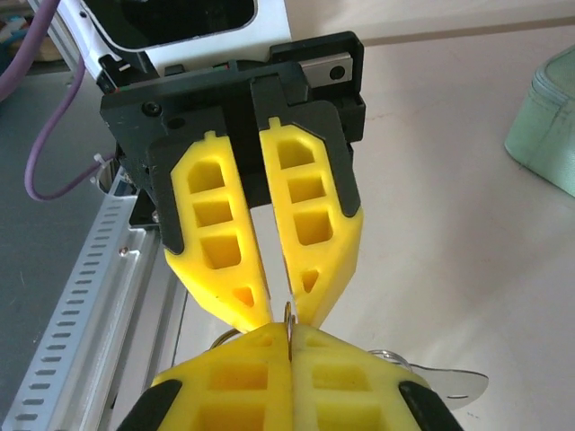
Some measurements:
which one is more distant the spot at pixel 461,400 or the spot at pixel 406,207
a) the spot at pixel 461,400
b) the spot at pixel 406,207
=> b)
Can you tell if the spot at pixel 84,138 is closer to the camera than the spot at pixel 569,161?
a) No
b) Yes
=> a)
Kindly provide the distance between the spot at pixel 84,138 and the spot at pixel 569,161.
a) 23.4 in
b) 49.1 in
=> a)
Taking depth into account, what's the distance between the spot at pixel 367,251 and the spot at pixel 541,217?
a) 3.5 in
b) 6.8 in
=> b)
